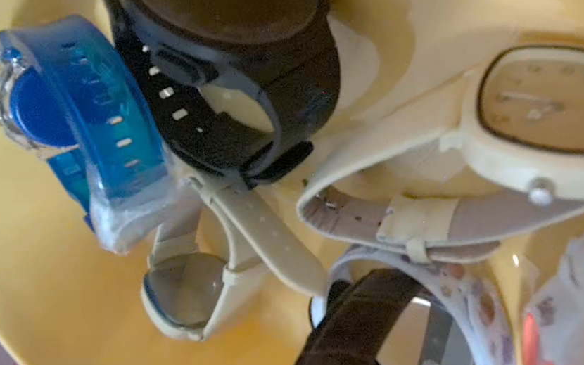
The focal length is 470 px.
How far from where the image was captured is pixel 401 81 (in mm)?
125

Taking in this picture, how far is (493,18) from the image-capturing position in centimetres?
10.1

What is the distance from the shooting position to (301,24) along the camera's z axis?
0.111 meters

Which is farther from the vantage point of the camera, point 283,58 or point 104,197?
point 104,197

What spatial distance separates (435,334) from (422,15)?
8.7 cm

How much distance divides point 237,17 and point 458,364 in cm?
10.7

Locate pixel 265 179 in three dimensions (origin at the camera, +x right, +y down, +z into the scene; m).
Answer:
(-0.006, -0.001, 0.135)

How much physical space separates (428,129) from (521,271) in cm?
5.2

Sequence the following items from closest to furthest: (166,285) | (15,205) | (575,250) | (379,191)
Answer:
1. (575,250)
2. (379,191)
3. (166,285)
4. (15,205)

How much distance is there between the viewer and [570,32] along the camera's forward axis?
0.295ft

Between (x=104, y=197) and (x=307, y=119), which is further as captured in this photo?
(x=104, y=197)

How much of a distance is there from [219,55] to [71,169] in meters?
0.083

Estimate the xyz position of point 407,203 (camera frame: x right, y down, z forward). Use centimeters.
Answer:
(3.2, 0.6, 12.7)

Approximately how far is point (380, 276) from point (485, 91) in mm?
56

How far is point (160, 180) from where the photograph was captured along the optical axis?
5.98 inches

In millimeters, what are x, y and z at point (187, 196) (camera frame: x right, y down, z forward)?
(-31, 4, 163)

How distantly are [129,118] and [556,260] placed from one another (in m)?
0.120

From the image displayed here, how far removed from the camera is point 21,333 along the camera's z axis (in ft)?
0.686

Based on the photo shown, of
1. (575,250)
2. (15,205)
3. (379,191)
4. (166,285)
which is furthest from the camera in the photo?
(15,205)

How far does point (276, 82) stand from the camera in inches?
4.32

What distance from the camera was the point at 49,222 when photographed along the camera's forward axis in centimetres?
21.9

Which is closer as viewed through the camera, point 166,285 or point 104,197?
point 104,197

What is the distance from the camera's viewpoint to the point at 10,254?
21.4 cm
